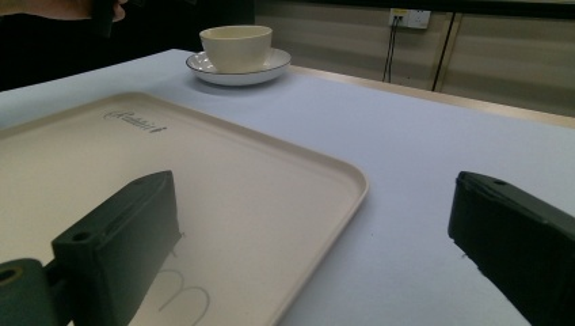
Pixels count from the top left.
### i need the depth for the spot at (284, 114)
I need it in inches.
15.3 inches.

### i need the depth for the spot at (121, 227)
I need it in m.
0.064 metres.

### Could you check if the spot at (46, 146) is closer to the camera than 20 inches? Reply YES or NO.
YES.

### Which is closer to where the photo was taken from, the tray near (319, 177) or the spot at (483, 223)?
The spot at (483, 223).

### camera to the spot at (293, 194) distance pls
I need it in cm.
25.1 centimetres.

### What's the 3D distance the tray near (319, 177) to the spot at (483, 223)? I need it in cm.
19.2 centimetres.

